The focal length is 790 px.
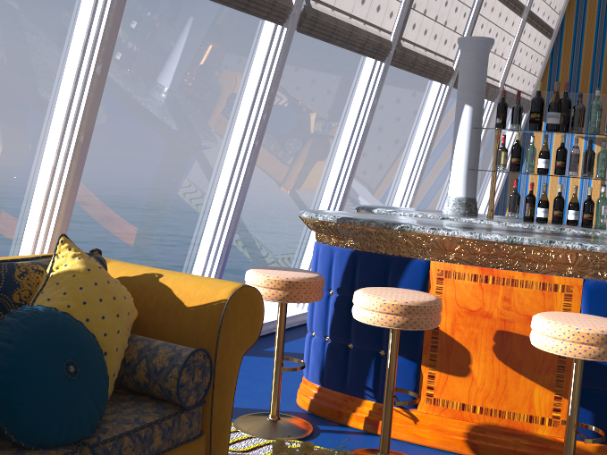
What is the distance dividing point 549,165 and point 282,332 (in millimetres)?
2020

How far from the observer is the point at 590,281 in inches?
142

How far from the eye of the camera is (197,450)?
9.50 ft

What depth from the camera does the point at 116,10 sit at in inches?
144

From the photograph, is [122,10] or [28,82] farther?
[28,82]

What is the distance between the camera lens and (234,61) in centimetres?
2589

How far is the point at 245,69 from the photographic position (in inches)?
1029

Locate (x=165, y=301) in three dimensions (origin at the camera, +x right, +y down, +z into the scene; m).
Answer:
(-0.53, 0.28, 3.05)

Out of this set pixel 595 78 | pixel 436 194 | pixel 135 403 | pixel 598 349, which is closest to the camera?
pixel 135 403

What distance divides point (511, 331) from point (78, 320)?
2.04 metres

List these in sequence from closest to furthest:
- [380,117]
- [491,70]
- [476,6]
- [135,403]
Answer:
[135,403], [476,6], [491,70], [380,117]

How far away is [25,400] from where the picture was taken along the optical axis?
228 cm

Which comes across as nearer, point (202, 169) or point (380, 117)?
point (202, 169)

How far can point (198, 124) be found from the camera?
2542 centimetres

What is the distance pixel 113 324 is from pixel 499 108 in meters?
3.06

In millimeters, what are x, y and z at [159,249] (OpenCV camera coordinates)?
(-4650, 717, 25619)

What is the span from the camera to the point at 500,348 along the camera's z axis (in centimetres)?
375

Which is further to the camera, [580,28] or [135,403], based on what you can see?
[580,28]

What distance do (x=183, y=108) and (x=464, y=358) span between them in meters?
22.2

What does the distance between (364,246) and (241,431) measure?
109cm

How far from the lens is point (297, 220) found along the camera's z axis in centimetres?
2797

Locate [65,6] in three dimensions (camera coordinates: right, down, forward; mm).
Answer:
(-7026, -6522, 23174)

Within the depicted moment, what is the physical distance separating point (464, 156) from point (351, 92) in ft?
76.9
